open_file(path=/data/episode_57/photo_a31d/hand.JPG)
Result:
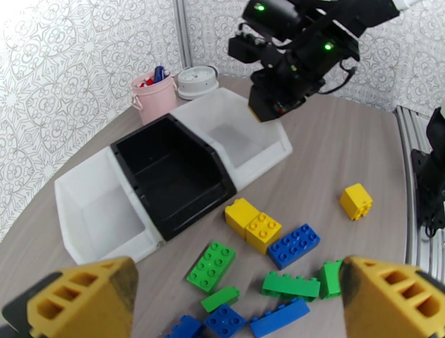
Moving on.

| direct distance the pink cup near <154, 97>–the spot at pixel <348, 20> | 37.6 centimeters |
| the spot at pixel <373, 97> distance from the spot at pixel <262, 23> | 51.7 centimeters |
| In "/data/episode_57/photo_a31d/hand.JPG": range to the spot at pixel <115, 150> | 33.3 centimeters |
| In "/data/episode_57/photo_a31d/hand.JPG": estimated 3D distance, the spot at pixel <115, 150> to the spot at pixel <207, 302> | 26.2 centimeters |
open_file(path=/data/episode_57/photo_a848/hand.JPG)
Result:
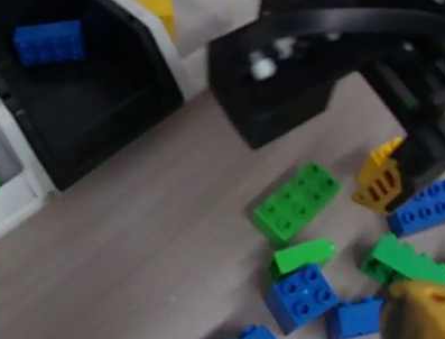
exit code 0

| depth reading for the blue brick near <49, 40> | 39.1 centimeters |
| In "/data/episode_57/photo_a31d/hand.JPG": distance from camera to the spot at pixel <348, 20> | 17.7 centimeters |
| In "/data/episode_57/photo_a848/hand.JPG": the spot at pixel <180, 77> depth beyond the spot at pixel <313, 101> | 17.0 centimeters |
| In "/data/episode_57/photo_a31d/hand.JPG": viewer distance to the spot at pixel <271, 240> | 27.0 centimeters |
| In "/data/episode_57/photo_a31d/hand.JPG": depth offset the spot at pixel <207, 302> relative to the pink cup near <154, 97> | -22.0 centimeters |
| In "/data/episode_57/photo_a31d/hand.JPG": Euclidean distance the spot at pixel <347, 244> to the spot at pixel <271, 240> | 11.2 centimeters |
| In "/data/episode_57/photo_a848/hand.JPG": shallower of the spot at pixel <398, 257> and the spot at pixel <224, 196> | The spot at pixel <398, 257> |
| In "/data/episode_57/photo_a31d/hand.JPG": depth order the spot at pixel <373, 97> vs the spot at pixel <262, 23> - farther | The spot at pixel <373, 97> |
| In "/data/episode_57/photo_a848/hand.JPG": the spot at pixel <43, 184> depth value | 31.1 centimeters |
